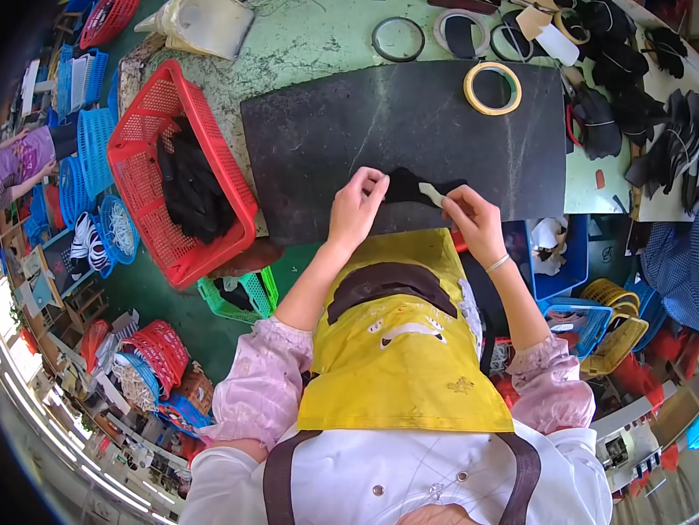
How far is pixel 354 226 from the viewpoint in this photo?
35.6 centimetres

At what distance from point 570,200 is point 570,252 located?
1.935ft

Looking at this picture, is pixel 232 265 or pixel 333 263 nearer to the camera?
pixel 333 263

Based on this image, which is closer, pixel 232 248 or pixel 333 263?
pixel 333 263

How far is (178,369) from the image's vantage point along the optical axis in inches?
78.95

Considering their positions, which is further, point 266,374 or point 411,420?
point 266,374

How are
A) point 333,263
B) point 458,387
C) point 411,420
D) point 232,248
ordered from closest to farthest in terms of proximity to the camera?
point 411,420, point 458,387, point 333,263, point 232,248

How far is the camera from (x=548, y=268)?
2.866 feet

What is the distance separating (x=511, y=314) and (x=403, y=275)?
0.195 m

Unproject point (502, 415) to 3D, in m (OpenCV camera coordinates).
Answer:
(0.129, 0.137, 0.181)

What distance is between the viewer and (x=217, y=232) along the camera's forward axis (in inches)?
20.56

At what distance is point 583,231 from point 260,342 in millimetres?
1049

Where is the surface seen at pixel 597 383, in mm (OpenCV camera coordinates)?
(1915, 1012, 1271)

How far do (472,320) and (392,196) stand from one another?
0.278 m

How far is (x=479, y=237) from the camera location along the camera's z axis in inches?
13.15

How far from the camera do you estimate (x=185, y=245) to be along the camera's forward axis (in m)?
0.546

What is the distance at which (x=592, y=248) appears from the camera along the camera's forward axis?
1.168m

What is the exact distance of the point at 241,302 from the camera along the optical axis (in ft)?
4.510

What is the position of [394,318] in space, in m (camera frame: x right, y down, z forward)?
(0.055, 0.070, 0.326)

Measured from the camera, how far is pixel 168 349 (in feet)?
6.362

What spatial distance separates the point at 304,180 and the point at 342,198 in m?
0.129

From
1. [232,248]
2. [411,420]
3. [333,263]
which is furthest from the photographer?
[232,248]

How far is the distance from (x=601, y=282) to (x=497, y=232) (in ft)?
5.330
